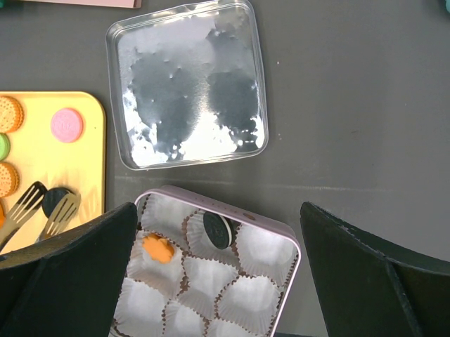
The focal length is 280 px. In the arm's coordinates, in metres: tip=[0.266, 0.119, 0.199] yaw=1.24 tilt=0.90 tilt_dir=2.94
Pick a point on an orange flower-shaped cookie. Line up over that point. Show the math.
Orange flower-shaped cookie: pixel (158, 246)
Spot straight below the gripper: (244, 189)
Error right in the image ~ -0.099 m
Error up in the image ~ -0.067 m
Image right, in the arm's axes = (cos(yaw), sin(yaw)) = (cos(1.24), sin(1.24)) = (0.325, 0.946)
Image up, in the arm's axes = (-sin(yaw), cos(yaw)) = (-0.946, 0.325)
Move = error right * image right + error up * image up = -0.099 * (0.325, 0.946) + (-0.067) * (-0.946, 0.325) = (0.031, -0.115) m
Goal = tip + move = (0.266, 0.119) + (0.031, -0.115) = (0.297, 0.004) m
Distance to move = sqrt(0.031**2 + (-0.115)**2) = 0.119 m
Lined up before the move (within 0.02 m)? 0.119 >= 0.02, so no
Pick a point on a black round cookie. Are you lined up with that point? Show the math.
Black round cookie: pixel (218, 229)
Spot straight below the gripper: (244, 189)
Error right in the image ~ -0.028 m
Error up in the image ~ -0.042 m
Image right, in the arm's axes = (cos(yaw), sin(yaw)) = (cos(1.24), sin(1.24)) = (0.325, 0.946)
Image up, in the arm's axes = (-sin(yaw), cos(yaw)) = (-0.946, 0.325)
Move = error right * image right + error up * image up = -0.028 * (0.325, 0.946) + (-0.042) * (-0.946, 0.325) = (0.031, -0.040) m
Goal = tip + move = (0.266, 0.119) + (0.031, -0.040) = (0.297, 0.079) m
Distance to move = sqrt(0.031**2 + (-0.040)**2) = 0.051 m
Lined up (within 0.02 m)? 0.051 >= 0.02, so no
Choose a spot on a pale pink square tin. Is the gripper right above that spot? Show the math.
Pale pink square tin: pixel (297, 262)
Spot straight below the gripper: (244, 189)
Error right in the image ~ 0.056 m
Error up in the image ~ -0.068 m
Image right, in the arm's axes = (cos(yaw), sin(yaw)) = (cos(1.24), sin(1.24)) = (0.325, 0.946)
Image up, in the arm's axes = (-sin(yaw), cos(yaw)) = (-0.946, 0.325)
Move = error right * image right + error up * image up = 0.056 * (0.325, 0.946) + (-0.068) * (-0.946, 0.325) = (0.083, 0.031) m
Goal = tip + move = (0.266, 0.119) + (0.083, 0.031) = (0.349, 0.150) m
Distance to move = sqrt(0.083**2 + 0.031**2) = 0.089 m
Lined up (within 0.02 m)? 0.089 >= 0.02, so no
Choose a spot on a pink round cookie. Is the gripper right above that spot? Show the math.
Pink round cookie: pixel (67, 124)
Spot straight below the gripper: (244, 189)
Error right in the image ~ -0.231 m
Error up in the image ~ 0.082 m
Image right, in the arm's axes = (cos(yaw), sin(yaw)) = (cos(1.24), sin(1.24)) = (0.325, 0.946)
Image up, in the arm's axes = (-sin(yaw), cos(yaw)) = (-0.946, 0.325)
Move = error right * image right + error up * image up = -0.231 * (0.325, 0.946) + 0.082 * (-0.946, 0.325) = (-0.153, -0.192) m
Goal = tip + move = (0.266, 0.119) + (-0.153, -0.192) = (0.113, -0.073) m
Distance to move = sqrt((-0.153)**2 + (-0.192)**2) = 0.246 m
Lined up (within 0.02 m)? 0.246 >= 0.02, so no
